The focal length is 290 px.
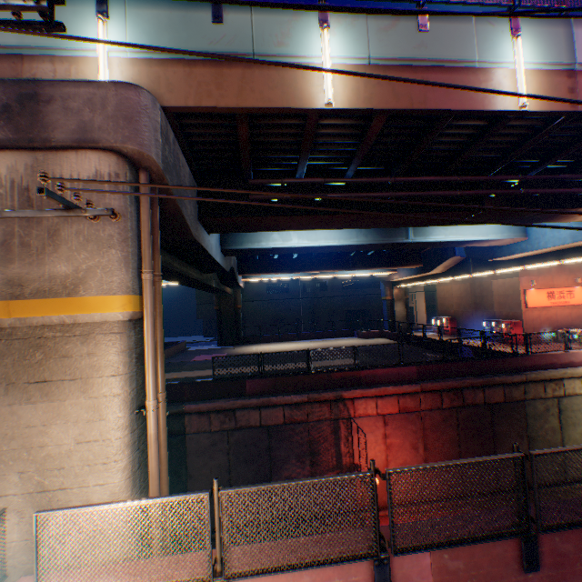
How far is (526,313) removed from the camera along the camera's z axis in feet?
82.6

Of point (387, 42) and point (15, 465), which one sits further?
point (387, 42)

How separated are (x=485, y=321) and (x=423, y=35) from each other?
27861 millimetres

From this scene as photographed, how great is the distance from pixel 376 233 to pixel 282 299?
3253 centimetres

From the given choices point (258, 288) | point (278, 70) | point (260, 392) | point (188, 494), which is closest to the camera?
point (188, 494)

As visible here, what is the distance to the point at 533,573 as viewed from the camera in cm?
454

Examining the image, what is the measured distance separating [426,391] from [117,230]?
15.8 metres

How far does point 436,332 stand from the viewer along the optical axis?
36188mm

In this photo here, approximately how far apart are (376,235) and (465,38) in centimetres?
941

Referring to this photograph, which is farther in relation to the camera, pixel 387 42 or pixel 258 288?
pixel 258 288

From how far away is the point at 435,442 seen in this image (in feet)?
50.5

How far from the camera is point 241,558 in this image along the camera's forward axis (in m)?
4.31

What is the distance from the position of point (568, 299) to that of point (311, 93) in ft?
101

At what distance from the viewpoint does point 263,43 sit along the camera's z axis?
6.82m

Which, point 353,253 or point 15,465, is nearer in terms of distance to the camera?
point 15,465

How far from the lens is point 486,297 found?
28828 millimetres

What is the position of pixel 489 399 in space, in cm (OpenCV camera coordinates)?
(1078, 589, 1578)

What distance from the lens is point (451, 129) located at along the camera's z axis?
860 cm

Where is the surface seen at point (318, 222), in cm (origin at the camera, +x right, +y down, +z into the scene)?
(107, -265, 1122)

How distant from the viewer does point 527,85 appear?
7512 mm

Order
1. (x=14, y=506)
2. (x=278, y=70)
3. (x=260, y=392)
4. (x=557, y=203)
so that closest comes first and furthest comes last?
1. (x=14, y=506)
2. (x=278, y=70)
3. (x=557, y=203)
4. (x=260, y=392)

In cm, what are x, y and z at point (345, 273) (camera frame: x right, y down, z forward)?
(613, -201, 3297)

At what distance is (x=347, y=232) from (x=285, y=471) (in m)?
12.8
